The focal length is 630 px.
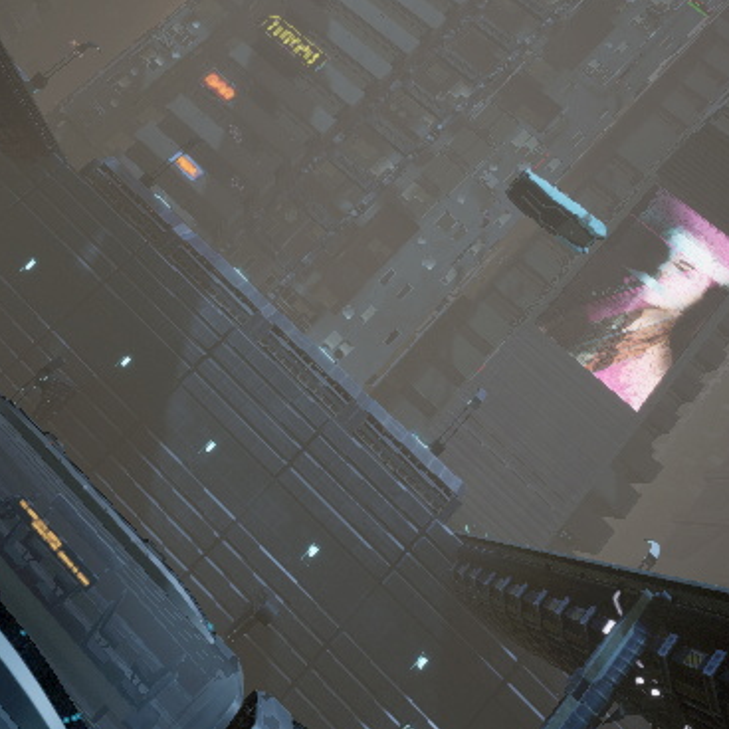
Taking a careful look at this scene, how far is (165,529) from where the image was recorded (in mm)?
26588

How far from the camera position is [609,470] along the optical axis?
45.7m

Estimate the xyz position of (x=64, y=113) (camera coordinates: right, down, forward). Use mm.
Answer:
(-21153, -17665, 40351)

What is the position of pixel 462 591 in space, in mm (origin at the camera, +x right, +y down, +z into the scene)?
(3481, 8581, 26500)

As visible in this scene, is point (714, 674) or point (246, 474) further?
point (246, 474)

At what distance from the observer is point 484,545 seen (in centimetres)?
2686

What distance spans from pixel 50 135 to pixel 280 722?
27.1m

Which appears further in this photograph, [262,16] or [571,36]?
[571,36]

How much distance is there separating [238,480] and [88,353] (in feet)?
29.3

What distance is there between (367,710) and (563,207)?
72.3 ft

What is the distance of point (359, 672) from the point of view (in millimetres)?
27096

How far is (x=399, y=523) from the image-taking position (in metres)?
28.5

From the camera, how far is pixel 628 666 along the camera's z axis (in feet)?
50.5

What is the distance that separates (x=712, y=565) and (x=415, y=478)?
45616mm

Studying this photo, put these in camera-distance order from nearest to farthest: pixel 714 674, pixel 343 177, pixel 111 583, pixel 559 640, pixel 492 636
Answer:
1. pixel 714 674
2. pixel 559 640
3. pixel 111 583
4. pixel 492 636
5. pixel 343 177

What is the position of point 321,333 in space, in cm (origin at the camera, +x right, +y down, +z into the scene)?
(-310, -220, 4235)

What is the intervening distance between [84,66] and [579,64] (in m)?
43.2

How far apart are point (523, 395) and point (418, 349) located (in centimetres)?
832

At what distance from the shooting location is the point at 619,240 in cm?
6162

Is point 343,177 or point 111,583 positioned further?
point 343,177

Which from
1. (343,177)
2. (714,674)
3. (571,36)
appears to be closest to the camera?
(714,674)

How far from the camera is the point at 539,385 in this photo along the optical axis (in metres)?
42.8

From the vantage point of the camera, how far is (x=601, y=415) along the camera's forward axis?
141ft
